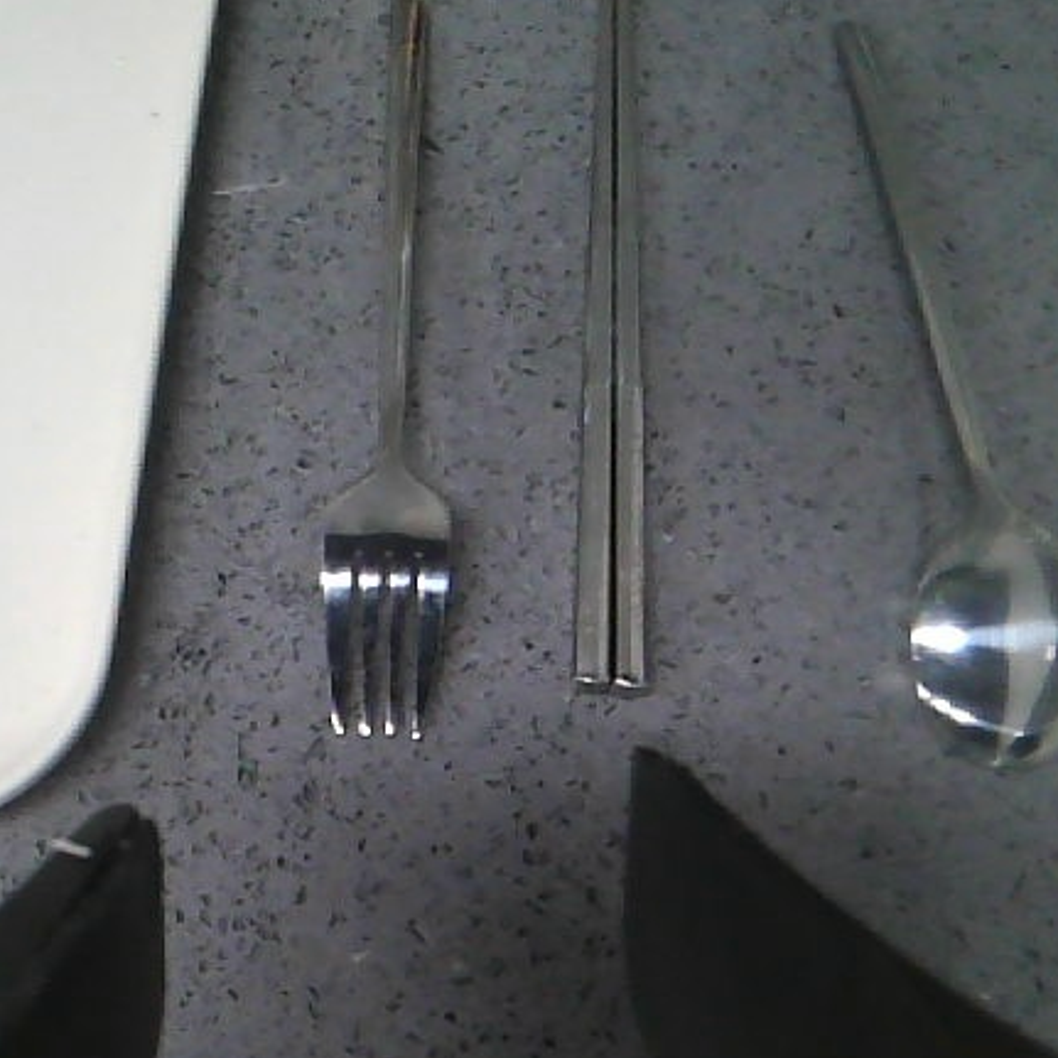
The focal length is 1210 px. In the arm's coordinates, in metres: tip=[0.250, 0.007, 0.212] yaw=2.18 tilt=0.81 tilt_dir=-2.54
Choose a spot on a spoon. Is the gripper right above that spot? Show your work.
Spoon: pixel (1005, 619)
Spot straight below the gripper: (409, 1000)
Error right in the image ≈ 0.117 m
Error up in the image ≈ 0.067 m
Image right, in the arm's axes = (cos(yaw), sin(yaw)) = (cos(2.18), sin(2.18)) = (-0.572, 0.820)
Image up, in the arm's axes = (-sin(yaw), cos(yaw)) = (-0.820, -0.572)
Move = error right × image right + error up × image up = 0.117 × (-0.572, 0.820) + 0.067 × (-0.820, -0.572) = (-0.122, 0.058) m
Target = tip + move = (0.250, 0.007) + (-0.122, 0.058) = (0.128, 0.065) m
Distance to move = √((-0.122)² + 0.058²) = 0.135 m
Lined up (within 0.02 m)? 0.135 ≥ 0.02, so no
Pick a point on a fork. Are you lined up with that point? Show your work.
Fork: pixel (389, 524)
Spot straight below the gripper: (409, 1000)
Error right in the image ≈ -0.001 m
Error up in the image ≈ 0.084 m
Image right, in the arm's axes = (cos(yaw), sin(yaw)) = (cos(2.18), sin(2.18)) = (-0.572, 0.820)
Image up, in the arm's axes = (-sin(yaw), cos(yaw)) = (-0.820, -0.572)
Move = error right × image right + error up × image up = -0.001 × (-0.572, 0.820) + 0.084 × (-0.820, -0.572) = (-0.068, -0.049) m
Target = tip + move = (0.250, 0.007) + (-0.068, -0.049) = (0.182, -0.042) m
Distance to move = √((-0.068)² + (-0.049)²) = 0.084 m
Lined up (within 0.02 m)? 0.084 ≥ 0.02, so no
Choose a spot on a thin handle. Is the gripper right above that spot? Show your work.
Thin handle: pixel (884, 136)
Spot straight below the gripper: (409, 1000)
Error right in the image ≈ 0.116 m
Error up in the image ≈ 0.187 m
Image right, in the arm's axes = (cos(yaw), sin(yaw)) = (cos(2.18), sin(2.18)) = (-0.572, 0.820)
Image up, in the arm's axes = (-sin(yaw), cos(yaw)) = (-0.820, -0.572)
Move = error right × image right + error up × image up = 0.116 × (-0.572, 0.820) + 0.187 × (-0.820, -0.572) = (-0.220, -0.012) m
Target = tip + move = (0.250, 0.007) + (-0.220, -0.012) = (0.030, -0.005) m
Distance to move = √((-0.220)² + (-0.012)²) = 0.220 m
Lined up (within 0.02 m)? 0.220 ≥ 0.02, so no
